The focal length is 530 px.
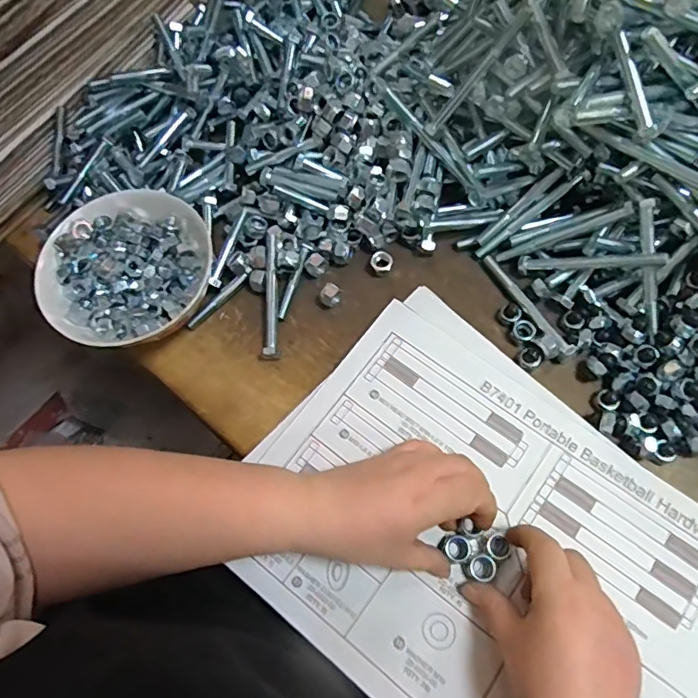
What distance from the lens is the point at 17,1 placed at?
41.0cm

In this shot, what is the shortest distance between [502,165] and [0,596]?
42.2 cm

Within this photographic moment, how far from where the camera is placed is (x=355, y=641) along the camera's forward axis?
13.21 inches

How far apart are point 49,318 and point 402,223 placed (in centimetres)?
28.2

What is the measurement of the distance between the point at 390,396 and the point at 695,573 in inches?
8.97

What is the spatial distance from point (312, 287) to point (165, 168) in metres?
0.182

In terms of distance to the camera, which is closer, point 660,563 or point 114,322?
point 660,563

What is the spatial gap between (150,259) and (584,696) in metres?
0.407

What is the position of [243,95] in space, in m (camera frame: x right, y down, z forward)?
(-0.102, -0.245, 0.513)

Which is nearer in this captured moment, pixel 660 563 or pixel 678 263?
pixel 660 563

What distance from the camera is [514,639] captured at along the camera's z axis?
291 millimetres

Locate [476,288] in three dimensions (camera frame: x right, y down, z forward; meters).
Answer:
(0.106, -0.050, 0.438)

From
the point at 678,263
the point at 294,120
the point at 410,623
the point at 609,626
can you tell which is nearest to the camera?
the point at 609,626

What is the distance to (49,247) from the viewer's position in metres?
0.417

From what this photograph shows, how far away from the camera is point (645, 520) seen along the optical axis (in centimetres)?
35.1

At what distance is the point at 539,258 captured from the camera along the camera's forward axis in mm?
428

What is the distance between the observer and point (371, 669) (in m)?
0.329

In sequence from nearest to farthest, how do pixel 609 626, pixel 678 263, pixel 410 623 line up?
pixel 609 626, pixel 410 623, pixel 678 263

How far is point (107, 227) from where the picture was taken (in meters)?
0.426

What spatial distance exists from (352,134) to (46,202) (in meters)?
0.294

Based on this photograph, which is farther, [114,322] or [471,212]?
[471,212]

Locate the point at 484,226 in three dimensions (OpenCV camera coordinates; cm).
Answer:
(11.4, -10.2, 44.2)

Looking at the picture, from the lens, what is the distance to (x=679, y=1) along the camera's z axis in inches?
13.36
